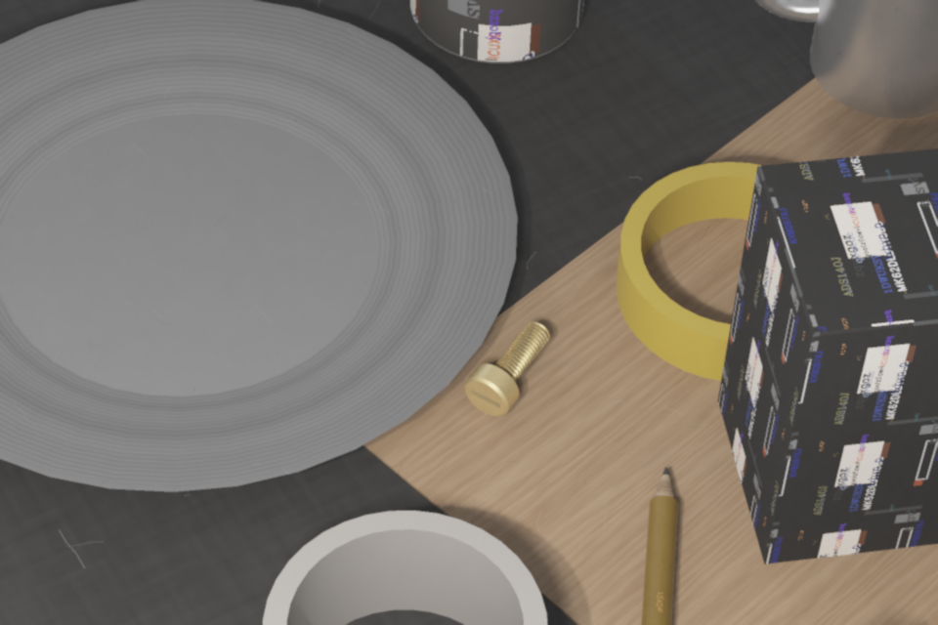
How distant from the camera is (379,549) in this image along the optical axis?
2.610ft

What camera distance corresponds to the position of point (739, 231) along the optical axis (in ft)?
3.090

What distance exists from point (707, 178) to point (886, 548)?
6.62 inches

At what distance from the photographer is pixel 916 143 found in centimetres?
97.6

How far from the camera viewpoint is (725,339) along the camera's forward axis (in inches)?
34.44

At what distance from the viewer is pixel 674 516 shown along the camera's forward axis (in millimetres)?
842

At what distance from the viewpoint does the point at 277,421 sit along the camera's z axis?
0.861 meters

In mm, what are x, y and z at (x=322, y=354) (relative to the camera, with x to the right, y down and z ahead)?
(-54, 16, 890)

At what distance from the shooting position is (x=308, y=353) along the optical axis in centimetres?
89.1

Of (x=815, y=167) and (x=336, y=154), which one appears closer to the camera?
(x=815, y=167)

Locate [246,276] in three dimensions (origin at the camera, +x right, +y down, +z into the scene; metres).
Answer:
(-0.085, -0.014, 0.915)

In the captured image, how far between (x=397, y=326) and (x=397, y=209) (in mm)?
62

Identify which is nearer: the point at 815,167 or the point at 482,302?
the point at 815,167

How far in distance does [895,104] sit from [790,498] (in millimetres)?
234

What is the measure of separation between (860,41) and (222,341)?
0.285m

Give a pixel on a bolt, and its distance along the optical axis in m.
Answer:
(502, 376), 0.868 m

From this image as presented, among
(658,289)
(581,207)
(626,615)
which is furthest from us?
(581,207)

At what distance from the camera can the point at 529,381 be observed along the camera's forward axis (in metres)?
0.890
